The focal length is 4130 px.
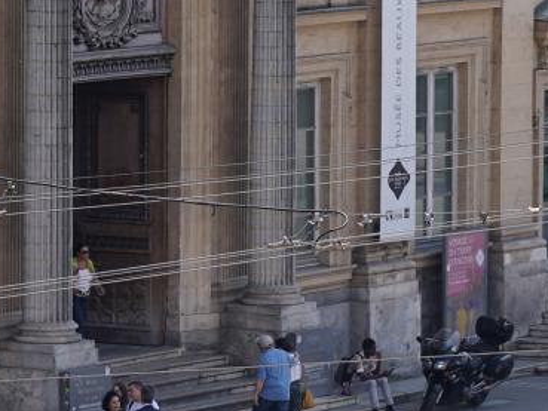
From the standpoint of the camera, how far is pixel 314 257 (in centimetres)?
5190

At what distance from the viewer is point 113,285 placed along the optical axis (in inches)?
1970

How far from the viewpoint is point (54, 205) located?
1855 inches

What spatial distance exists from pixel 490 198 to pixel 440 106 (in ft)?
4.87

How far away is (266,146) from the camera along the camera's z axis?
1966 inches

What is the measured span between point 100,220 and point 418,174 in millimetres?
5571

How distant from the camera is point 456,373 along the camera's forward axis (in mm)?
51185

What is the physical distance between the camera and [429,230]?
54.1 meters

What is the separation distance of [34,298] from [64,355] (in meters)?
0.73

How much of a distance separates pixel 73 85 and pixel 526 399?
25.3ft

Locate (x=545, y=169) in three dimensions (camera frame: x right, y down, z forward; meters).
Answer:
(3.71, -0.49, 56.67)

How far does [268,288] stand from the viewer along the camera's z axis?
5025 centimetres

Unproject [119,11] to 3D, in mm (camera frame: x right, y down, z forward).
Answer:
(-1818, -2291, 48646)

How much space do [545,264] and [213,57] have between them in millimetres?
7777

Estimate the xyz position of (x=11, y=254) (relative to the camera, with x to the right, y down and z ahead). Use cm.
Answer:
(-301, 56, 4733)

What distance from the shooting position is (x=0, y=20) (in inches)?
1856

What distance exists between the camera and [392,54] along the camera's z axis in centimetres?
5252

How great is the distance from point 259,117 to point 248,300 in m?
2.26
